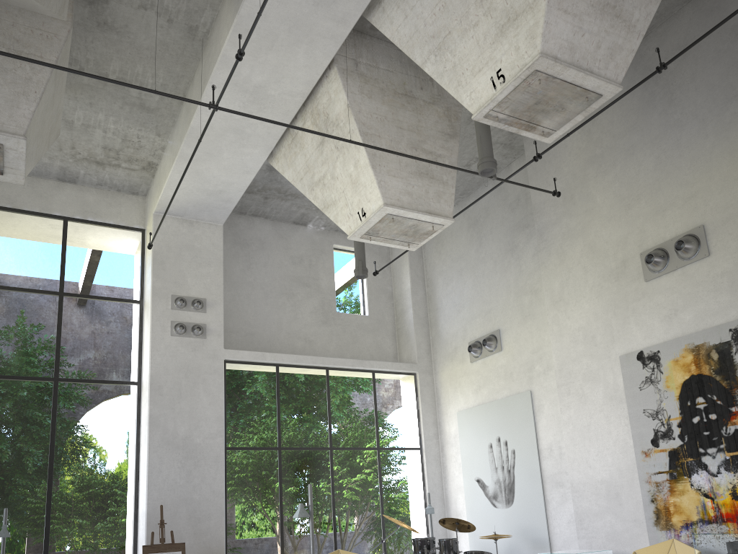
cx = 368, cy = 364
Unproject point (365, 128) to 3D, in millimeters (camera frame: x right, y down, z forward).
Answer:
(-45, -3304, 8857)

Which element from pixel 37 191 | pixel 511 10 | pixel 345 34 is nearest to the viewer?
pixel 511 10

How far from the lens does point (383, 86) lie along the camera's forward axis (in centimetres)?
922

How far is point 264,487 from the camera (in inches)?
1074

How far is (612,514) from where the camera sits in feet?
31.7

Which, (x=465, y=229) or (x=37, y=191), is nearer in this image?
(x=37, y=191)

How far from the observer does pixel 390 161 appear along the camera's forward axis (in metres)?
8.94

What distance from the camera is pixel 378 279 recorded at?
15.8 meters

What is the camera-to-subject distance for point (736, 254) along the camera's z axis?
8.22 m

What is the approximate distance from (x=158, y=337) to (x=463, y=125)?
6930 millimetres

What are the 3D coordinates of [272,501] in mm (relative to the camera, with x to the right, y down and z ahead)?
(-4409, 6252, 29008)

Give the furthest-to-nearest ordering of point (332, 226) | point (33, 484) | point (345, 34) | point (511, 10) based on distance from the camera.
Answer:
point (33, 484) > point (332, 226) > point (345, 34) > point (511, 10)

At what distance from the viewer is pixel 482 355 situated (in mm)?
13325

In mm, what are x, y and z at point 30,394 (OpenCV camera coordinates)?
(-12916, 1137, 24163)

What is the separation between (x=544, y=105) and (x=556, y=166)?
4.53 metres

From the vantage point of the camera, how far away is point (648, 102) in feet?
31.4

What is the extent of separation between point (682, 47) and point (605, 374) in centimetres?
485

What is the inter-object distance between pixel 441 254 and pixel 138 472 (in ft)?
26.9

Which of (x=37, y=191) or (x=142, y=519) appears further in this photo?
(x=37, y=191)

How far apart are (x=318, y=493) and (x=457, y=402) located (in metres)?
17.0

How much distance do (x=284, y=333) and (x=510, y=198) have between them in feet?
18.5

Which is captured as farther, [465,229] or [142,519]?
[465,229]

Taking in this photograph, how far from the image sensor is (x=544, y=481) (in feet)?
38.0
